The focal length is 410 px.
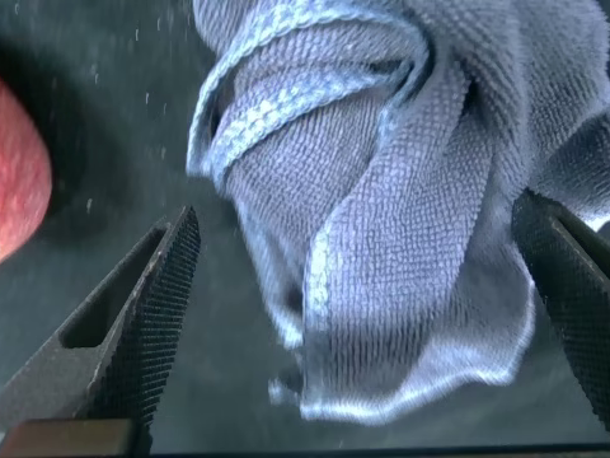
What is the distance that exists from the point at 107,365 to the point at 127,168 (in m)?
0.083

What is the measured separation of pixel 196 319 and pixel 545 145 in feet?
0.444

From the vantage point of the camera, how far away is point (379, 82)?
0.096 m

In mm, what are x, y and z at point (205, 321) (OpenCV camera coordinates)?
(-39, 37, 165)

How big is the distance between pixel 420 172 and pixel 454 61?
0.026 m

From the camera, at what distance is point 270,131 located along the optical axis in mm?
101

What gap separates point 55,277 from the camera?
0.157m

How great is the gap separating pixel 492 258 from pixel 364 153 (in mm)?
49

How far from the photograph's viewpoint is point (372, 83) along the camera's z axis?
0.095 metres

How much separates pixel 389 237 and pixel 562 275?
0.134 feet

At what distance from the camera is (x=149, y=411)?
3.48 inches

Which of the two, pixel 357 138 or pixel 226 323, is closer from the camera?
pixel 357 138

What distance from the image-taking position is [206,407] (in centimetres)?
18.6

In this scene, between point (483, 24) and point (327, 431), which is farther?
point (327, 431)

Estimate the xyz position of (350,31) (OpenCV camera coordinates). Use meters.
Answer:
(0.010, -0.044, 0.091)

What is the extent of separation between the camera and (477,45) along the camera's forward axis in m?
0.089

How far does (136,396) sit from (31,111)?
0.328 ft

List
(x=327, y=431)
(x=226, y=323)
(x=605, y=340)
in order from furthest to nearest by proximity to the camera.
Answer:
(x=327, y=431) > (x=226, y=323) > (x=605, y=340)

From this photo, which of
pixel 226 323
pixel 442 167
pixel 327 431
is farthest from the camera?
pixel 327 431

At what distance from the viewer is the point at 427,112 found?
0.309 feet

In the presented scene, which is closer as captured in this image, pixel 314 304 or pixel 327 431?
pixel 314 304

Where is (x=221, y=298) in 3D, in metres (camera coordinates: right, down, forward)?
(-0.032, 0.027, 0.160)

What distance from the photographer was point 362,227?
97 mm
